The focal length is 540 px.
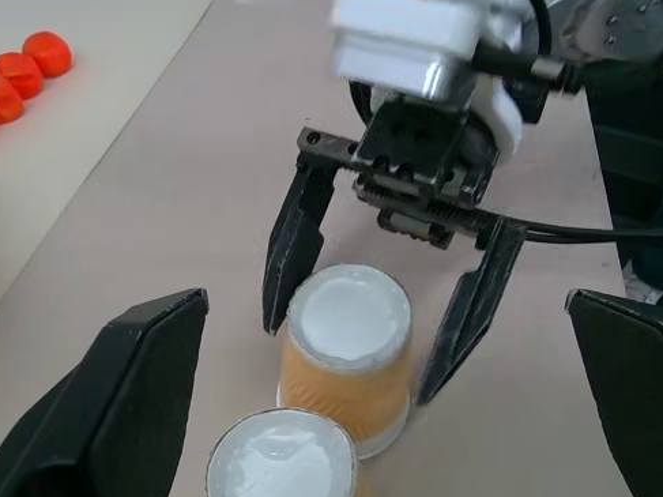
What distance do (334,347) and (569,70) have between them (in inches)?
4.87

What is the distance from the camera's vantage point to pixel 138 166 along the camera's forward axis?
1.406 ft

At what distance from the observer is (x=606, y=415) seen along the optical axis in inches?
3.43

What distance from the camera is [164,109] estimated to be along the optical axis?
1.583 ft

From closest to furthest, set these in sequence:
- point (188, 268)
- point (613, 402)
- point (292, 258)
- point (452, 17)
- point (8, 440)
1. point (8, 440)
2. point (613, 402)
3. point (452, 17)
4. point (292, 258)
5. point (188, 268)

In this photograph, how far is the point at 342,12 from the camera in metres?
0.149

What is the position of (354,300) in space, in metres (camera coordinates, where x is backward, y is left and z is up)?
(-0.217, -0.009, -0.021)

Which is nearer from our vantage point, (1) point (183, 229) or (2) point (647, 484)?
(2) point (647, 484)

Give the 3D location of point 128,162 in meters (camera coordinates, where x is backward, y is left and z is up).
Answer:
(-0.433, 0.161, 0.068)

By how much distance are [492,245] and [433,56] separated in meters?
0.088

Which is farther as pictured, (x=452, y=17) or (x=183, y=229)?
(x=183, y=229)

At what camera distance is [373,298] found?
8.50 inches

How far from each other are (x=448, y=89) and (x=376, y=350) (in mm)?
100

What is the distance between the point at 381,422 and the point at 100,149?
13.32 inches

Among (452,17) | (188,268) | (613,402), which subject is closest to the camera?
(613,402)

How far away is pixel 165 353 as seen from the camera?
0.079 m

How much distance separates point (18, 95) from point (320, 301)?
409 millimetres

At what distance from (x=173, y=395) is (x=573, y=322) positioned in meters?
0.072

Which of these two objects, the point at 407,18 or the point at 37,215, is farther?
the point at 37,215

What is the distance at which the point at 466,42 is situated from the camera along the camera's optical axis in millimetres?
144

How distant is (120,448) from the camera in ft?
0.210

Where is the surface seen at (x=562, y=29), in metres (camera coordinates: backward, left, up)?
(-0.232, -0.099, 0.094)

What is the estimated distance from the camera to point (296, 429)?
18.7cm
